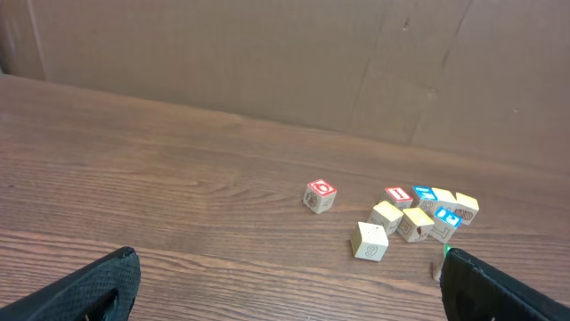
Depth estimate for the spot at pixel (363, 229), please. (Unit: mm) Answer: 327
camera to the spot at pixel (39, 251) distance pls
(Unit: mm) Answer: 264
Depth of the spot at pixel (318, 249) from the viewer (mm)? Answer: 329
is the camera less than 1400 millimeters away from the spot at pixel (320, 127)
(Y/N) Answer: Y
